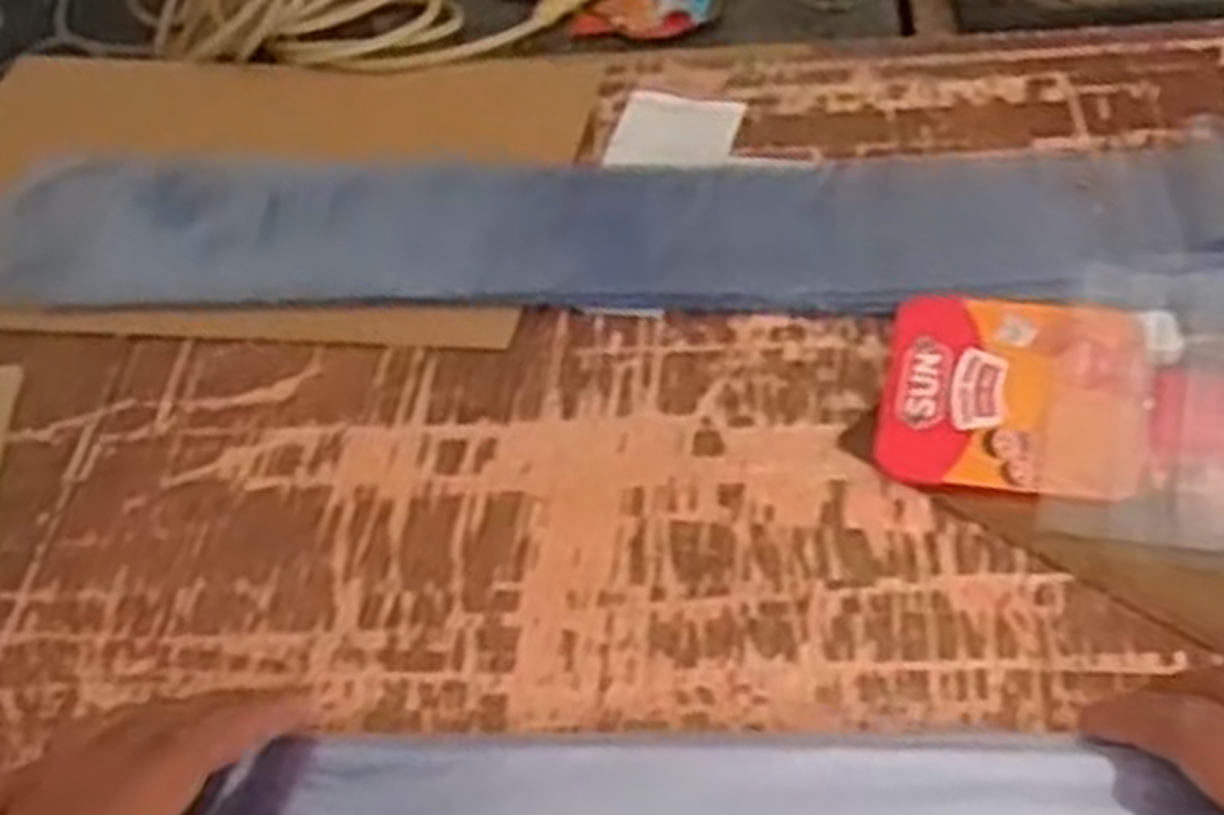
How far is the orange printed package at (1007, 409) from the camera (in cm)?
59.1
